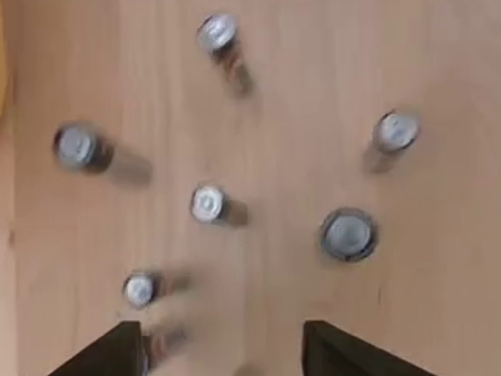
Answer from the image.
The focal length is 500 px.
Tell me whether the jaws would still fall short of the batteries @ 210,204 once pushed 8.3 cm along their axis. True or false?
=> false
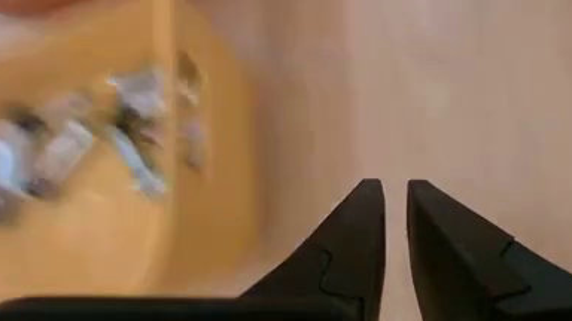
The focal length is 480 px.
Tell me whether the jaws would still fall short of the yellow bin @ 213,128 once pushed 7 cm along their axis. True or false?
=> true
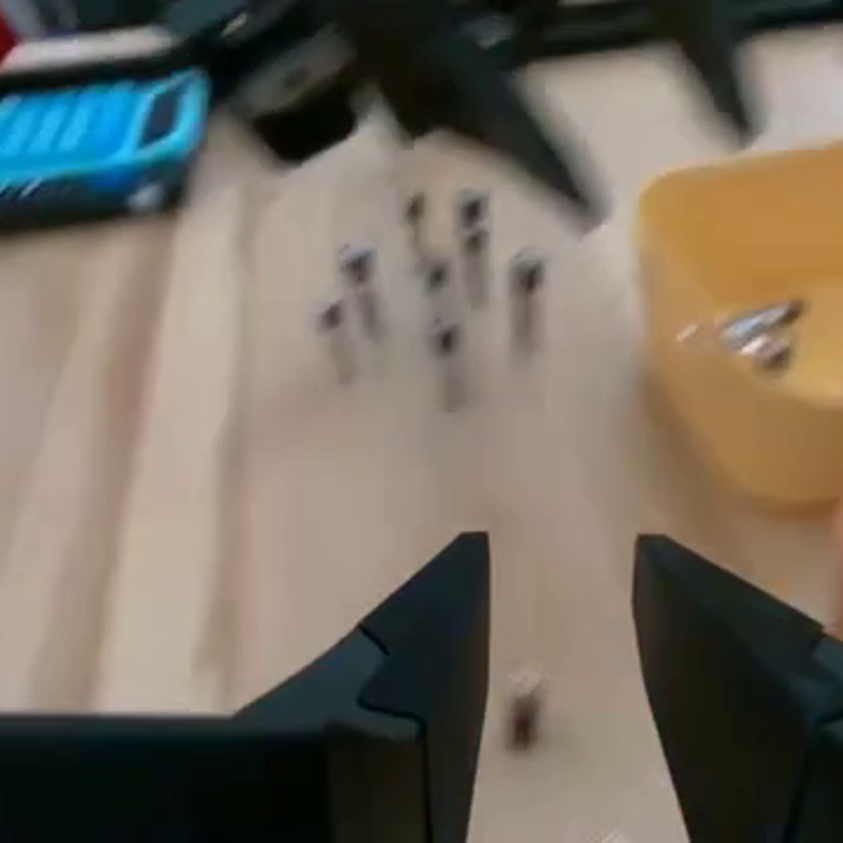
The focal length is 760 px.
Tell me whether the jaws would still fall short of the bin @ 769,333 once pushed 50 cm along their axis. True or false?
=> false
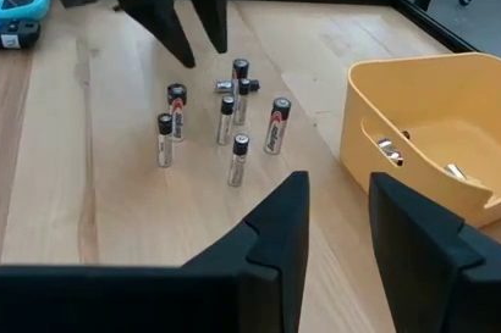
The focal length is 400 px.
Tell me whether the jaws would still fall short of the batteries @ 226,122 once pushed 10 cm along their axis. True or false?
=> true
